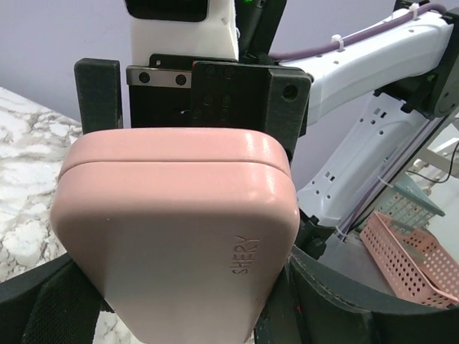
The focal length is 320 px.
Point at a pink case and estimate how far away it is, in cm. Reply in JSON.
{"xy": [177, 219], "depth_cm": 7.9}
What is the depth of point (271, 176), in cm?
8.0
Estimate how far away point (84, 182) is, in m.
0.080
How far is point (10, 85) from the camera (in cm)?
73.1
